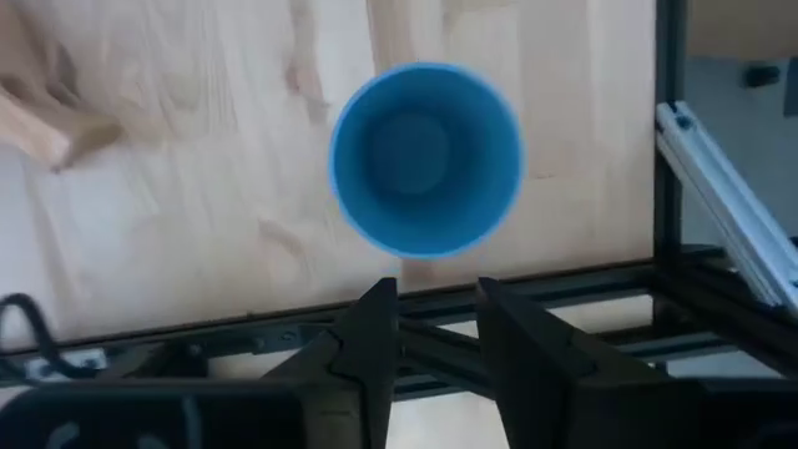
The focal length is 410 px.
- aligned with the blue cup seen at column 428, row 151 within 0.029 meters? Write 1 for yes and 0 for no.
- 1
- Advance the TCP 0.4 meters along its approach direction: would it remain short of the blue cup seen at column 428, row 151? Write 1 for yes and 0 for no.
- 0
